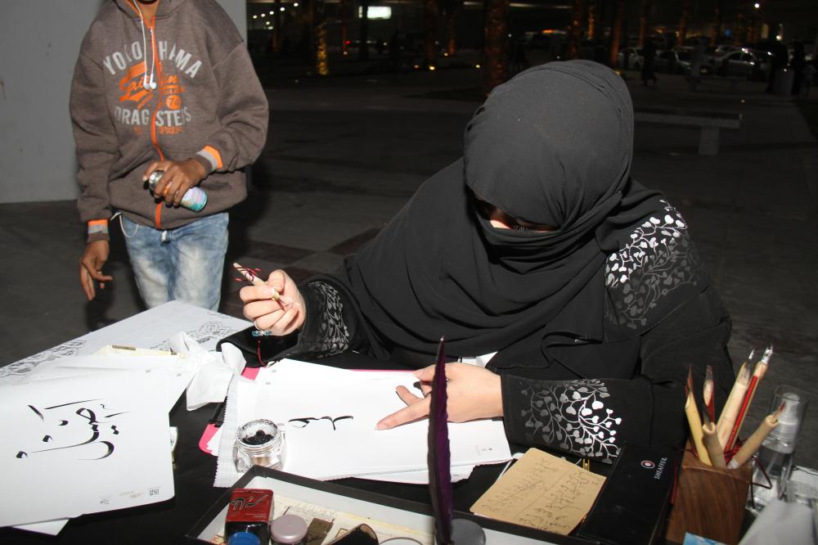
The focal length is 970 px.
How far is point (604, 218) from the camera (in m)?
1.350
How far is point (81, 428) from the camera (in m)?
1.214
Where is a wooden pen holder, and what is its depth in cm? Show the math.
Pixel: (708, 502)
Opposite edges: (680, 542), (725, 469)
Span in pixels = sqrt((725 - 680)^2 + (542 - 469)^2) = 86 px
Actual span ≈ 9.4 cm
Distance from the camera = focal length * actual span / span in pixels = 970 * 9.4 / 86 = 106.0 cm
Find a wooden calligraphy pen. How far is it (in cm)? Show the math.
Pixel: (756, 439)
Opposite edges: (731, 468), (785, 403)
Span in pixels = sqrt((785 - 731)^2 + (468 - 403)^2) = 85 px
Actual span ≈ 9.1 cm
Distance from the camera = focal length * actual span / span in pixels = 970 * 9.1 / 85 = 103.8 cm
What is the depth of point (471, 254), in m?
1.444
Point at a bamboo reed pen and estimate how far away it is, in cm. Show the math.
Pixel: (695, 422)
Opposite edges: (688, 370), (703, 462)
Span in pixels = sqrt((703 - 688)^2 + (462 - 370)^2) = 93 px
Actual span ≈ 10.2 cm
Distance from the camera = focal length * actual span / span in pixels = 970 * 10.2 / 93 = 106.4 cm
